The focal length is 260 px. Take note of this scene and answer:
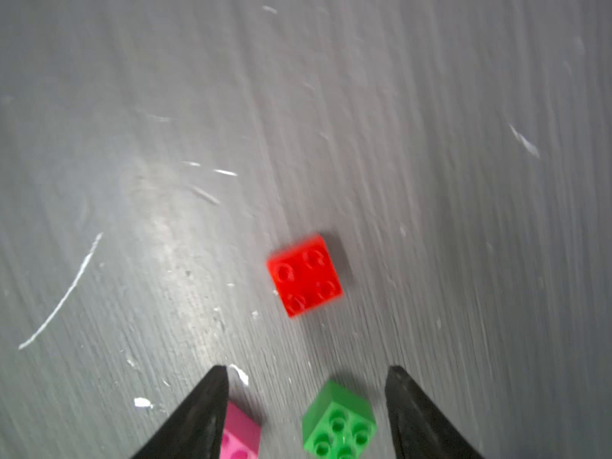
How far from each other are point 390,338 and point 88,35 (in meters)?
0.22

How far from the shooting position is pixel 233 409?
155 mm

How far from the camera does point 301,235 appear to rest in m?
0.15

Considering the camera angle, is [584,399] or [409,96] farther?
[584,399]

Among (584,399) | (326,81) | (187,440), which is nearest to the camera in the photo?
(187,440)

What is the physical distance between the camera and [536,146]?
0.473 feet

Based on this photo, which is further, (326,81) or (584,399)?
(584,399)

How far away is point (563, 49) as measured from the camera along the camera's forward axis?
13.8cm

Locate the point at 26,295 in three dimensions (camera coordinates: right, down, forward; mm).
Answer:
(-152, 34, 146)

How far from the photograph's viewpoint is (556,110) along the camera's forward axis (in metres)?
0.14

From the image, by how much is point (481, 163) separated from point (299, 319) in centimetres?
13.6

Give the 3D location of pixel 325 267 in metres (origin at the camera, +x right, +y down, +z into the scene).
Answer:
(0.010, 0.018, 0.132)

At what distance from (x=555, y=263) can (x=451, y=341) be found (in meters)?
0.08

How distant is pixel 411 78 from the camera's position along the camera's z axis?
138mm

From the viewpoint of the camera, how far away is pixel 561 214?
150mm

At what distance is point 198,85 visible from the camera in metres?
0.14

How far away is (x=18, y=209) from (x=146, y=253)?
0.07 metres

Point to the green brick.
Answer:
(337, 420)

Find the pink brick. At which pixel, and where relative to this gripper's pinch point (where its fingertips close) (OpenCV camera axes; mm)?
(239, 434), offset (-42, 56, 50)

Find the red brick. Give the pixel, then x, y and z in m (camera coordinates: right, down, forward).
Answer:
(305,275), at (0.000, 0.022, 0.132)
